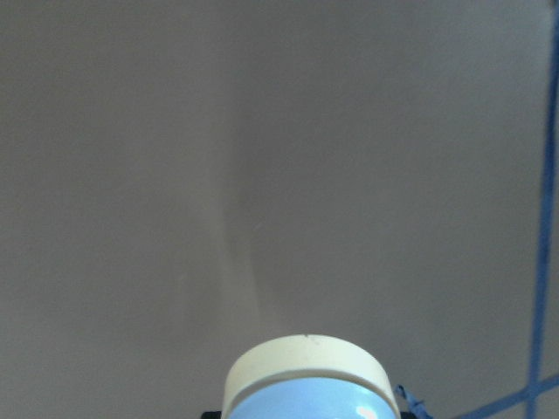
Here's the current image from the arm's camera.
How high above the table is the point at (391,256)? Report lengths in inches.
0.0 inches
